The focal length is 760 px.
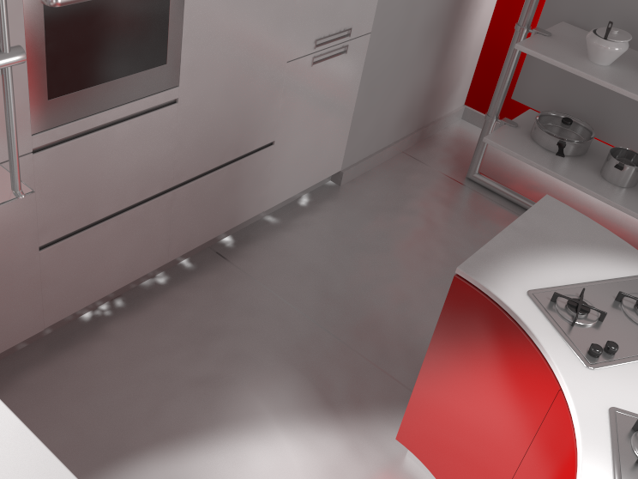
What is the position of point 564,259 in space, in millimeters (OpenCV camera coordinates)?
(742, 60, 2317)

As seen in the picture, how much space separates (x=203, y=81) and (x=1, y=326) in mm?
1122

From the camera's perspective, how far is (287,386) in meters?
2.90

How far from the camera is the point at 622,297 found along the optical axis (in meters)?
2.18

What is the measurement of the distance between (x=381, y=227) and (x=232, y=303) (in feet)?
3.19

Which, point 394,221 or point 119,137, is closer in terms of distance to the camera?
point 119,137

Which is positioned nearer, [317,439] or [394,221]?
[317,439]

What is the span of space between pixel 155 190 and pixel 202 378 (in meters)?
0.73

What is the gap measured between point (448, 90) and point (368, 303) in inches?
70.4

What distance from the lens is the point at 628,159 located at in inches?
149

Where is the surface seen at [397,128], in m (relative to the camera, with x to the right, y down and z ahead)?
(0.44, -0.63, 4.29)

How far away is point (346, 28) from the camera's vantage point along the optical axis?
132 inches

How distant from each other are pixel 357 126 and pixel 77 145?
1767mm

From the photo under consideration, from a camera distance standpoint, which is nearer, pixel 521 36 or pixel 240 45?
pixel 240 45

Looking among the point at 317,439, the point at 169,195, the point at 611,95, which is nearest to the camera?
the point at 317,439

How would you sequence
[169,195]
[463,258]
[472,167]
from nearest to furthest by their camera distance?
1. [169,195]
2. [463,258]
3. [472,167]

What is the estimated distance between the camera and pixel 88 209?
8.69ft

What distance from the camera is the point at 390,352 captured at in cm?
313

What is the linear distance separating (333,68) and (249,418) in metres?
1.61

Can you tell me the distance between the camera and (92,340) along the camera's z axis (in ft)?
9.55

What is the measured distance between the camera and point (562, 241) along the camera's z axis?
2.39 m

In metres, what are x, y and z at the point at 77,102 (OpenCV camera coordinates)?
(-0.76, -0.43, 2.37)

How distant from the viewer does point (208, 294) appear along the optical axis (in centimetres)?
322
